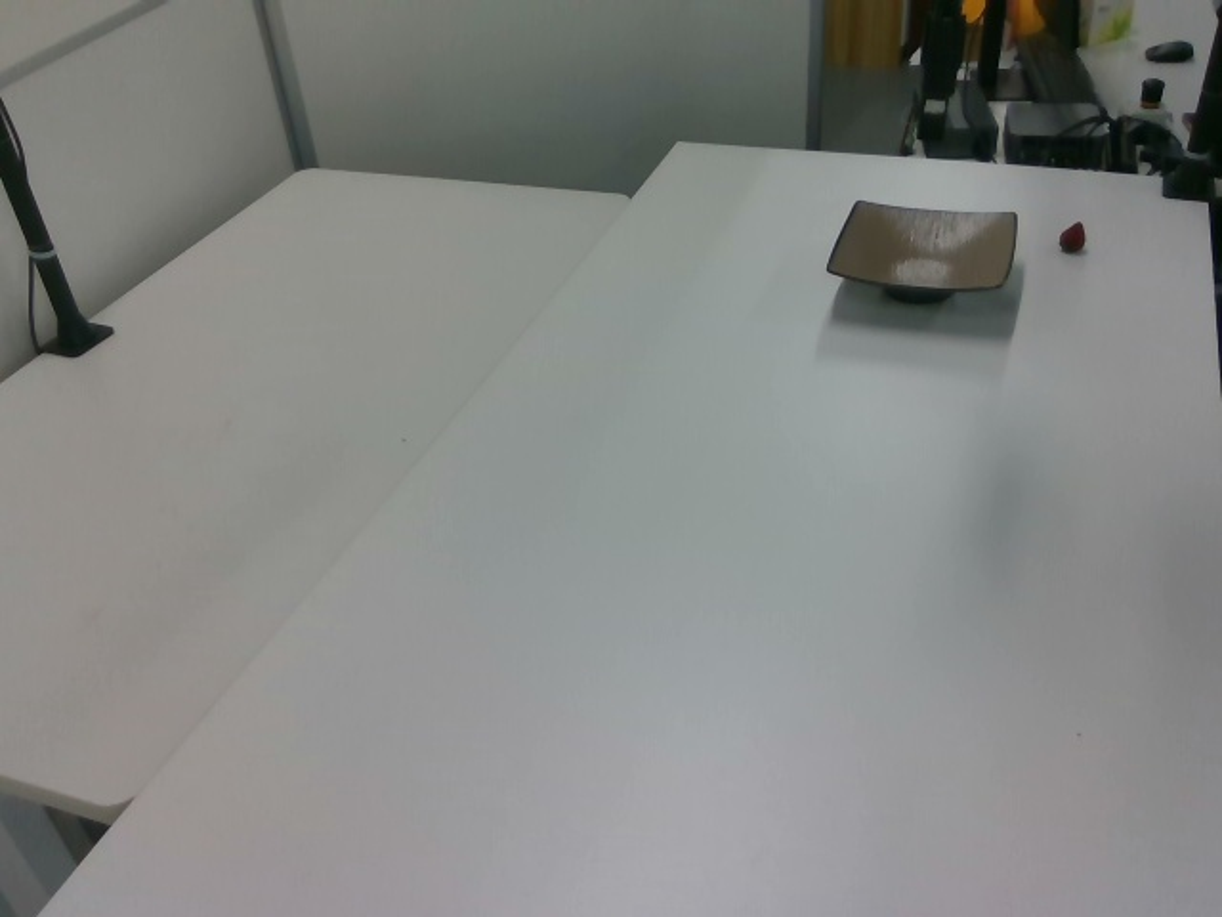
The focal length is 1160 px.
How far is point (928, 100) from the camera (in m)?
0.995
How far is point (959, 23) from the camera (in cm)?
95.1
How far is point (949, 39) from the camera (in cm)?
95.5
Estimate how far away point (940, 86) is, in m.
0.973
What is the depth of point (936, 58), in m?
0.963
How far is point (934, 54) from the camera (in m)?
0.963
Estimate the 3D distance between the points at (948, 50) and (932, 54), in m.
0.015
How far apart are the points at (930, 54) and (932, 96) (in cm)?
3.6
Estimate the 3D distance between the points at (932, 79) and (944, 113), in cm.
9.4
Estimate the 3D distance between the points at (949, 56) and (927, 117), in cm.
5.8
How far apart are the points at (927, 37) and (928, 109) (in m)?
0.062
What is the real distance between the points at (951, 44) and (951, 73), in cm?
2.3
